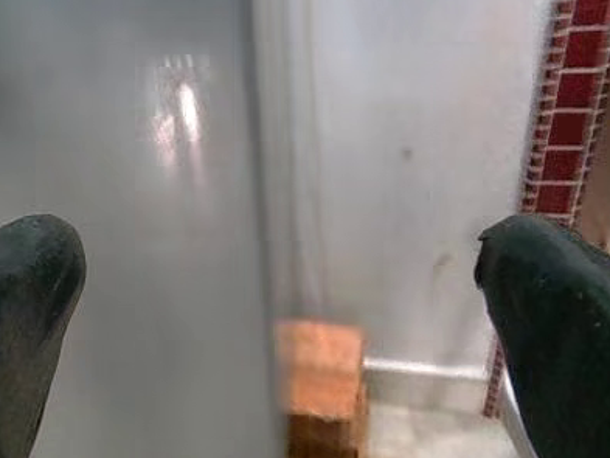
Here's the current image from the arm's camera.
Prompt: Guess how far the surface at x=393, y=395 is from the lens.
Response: 1081 mm

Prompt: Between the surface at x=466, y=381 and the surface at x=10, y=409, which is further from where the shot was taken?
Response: The surface at x=466, y=381

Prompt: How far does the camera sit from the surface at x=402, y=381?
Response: 1066 mm

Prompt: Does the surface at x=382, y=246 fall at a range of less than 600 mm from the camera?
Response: No

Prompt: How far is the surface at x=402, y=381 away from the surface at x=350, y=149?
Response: 415 mm

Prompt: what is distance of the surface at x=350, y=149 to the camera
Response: 881 mm

